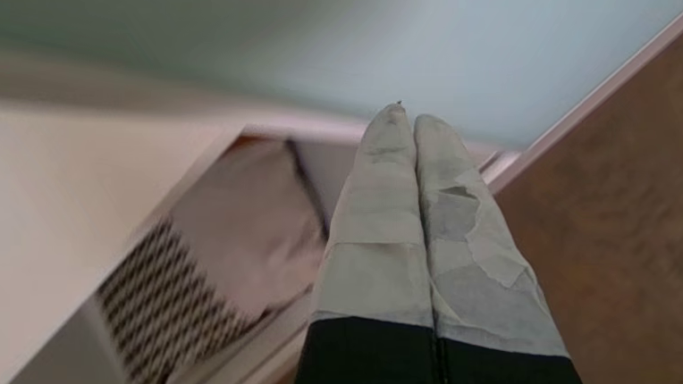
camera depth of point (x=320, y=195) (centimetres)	79.9
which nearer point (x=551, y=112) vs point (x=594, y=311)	point (x=551, y=112)
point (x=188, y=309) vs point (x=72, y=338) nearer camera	point (x=188, y=309)
